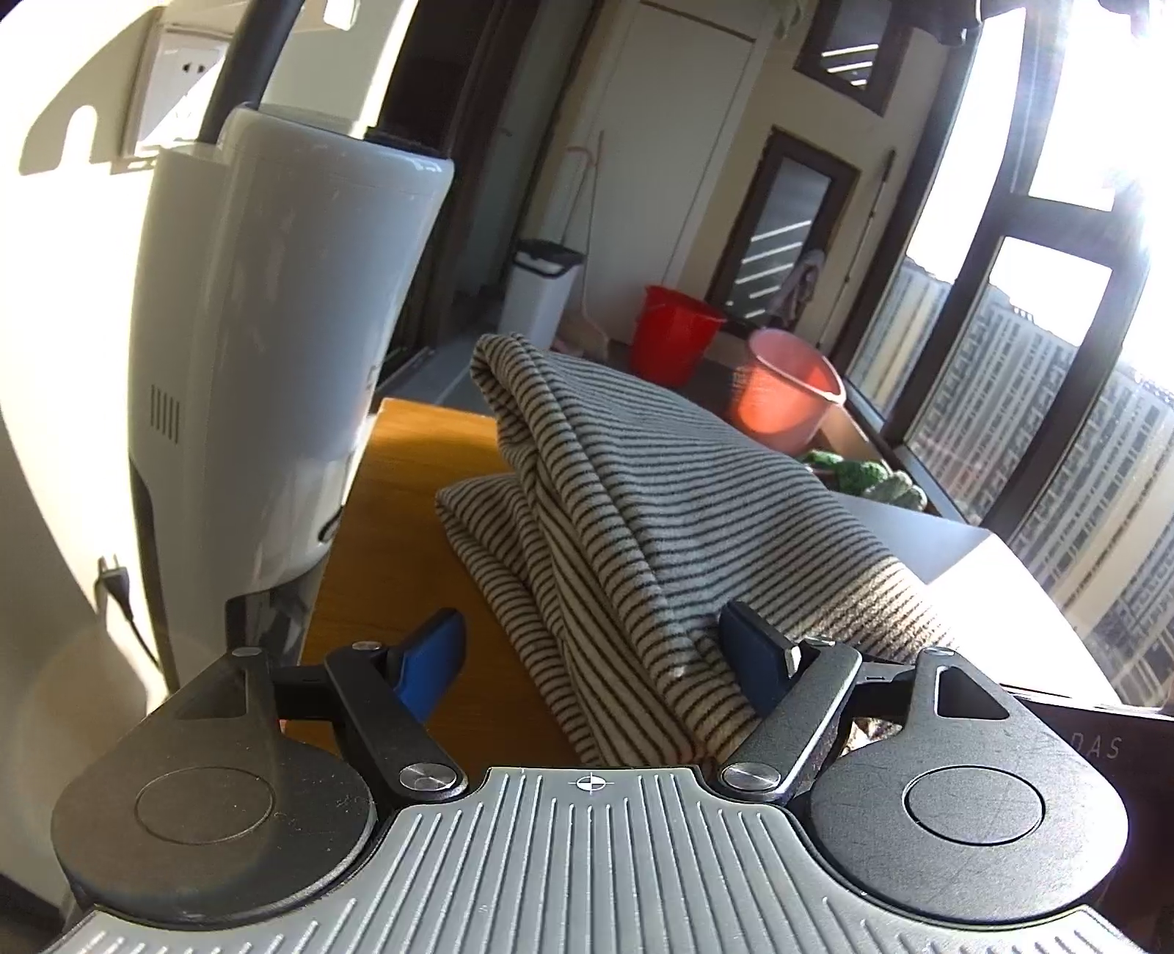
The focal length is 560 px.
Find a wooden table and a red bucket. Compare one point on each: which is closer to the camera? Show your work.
Wooden table: at (410, 529), depth ≈ 22.8 cm
Red bucket: at (671, 331), depth ≈ 203.7 cm
Comparison: 22.8 < 203.7
Closer: wooden table
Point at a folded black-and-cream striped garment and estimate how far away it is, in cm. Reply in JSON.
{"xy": [624, 500], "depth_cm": 15.4}
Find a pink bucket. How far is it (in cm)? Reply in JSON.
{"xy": [789, 390], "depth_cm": 181.4}
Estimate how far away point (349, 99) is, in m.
0.471
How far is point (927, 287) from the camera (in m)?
1.807
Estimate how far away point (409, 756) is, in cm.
6.6
